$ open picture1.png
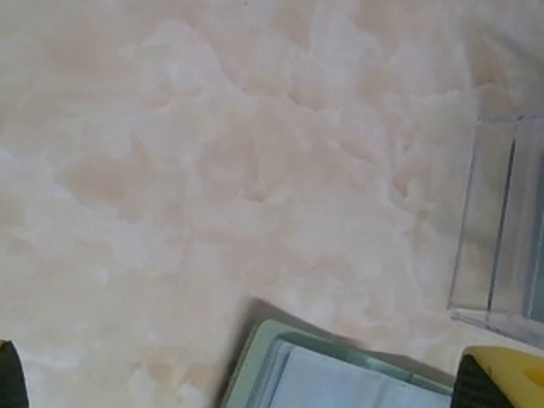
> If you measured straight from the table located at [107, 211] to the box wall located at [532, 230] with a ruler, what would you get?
approximately 0.266 m
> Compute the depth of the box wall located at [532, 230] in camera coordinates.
approximately 0.398 m
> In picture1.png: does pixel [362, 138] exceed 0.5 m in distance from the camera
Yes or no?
no
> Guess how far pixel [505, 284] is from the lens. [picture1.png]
approximately 0.387 m
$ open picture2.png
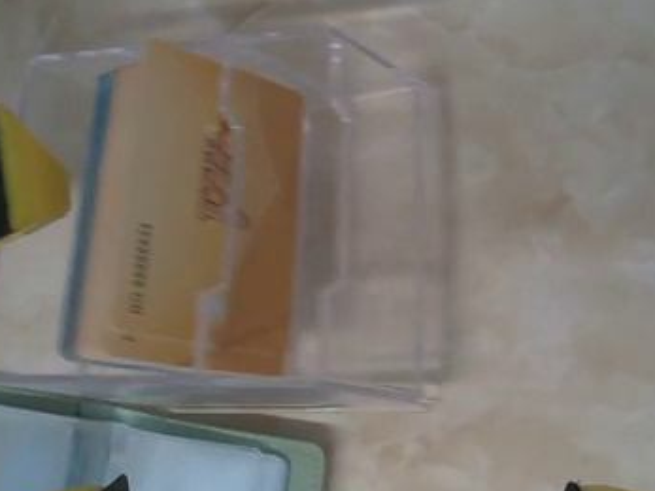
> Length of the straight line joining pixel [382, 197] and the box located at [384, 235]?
approximately 0.013 m
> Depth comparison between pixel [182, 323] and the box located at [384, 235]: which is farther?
the box located at [384, 235]
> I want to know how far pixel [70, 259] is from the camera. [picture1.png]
approximately 0.225 m
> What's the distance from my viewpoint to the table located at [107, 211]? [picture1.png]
approximately 0.231 m
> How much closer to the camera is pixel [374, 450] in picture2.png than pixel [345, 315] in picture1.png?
0.077 m
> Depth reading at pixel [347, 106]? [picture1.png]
approximately 0.296 m
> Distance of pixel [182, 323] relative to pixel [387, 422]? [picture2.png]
approximately 0.075 m
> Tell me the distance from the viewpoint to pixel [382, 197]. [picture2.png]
approximately 0.250 m
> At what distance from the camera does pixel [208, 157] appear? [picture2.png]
approximately 0.215 m
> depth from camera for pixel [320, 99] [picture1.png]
approximately 0.286 m
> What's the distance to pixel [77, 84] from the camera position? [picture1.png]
approximately 0.218 m
